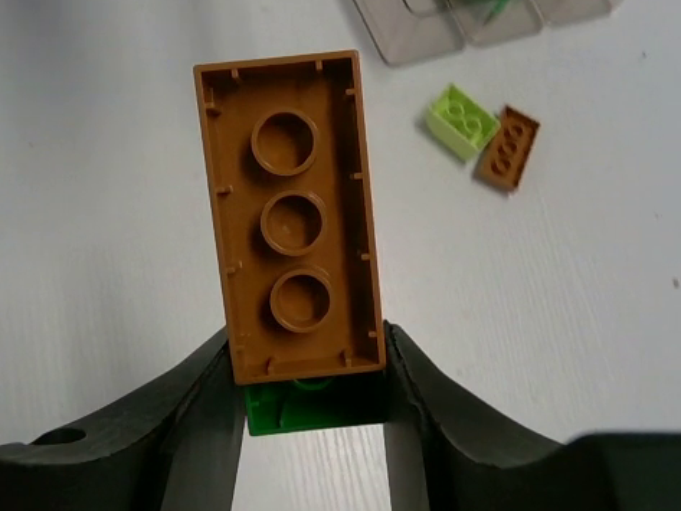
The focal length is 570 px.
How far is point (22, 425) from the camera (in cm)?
31.4
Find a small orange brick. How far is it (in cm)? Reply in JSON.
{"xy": [501, 166], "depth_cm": 42.0}
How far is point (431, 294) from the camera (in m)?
0.39
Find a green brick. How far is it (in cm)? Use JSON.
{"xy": [459, 123], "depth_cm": 40.9}
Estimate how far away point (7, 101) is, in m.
0.36
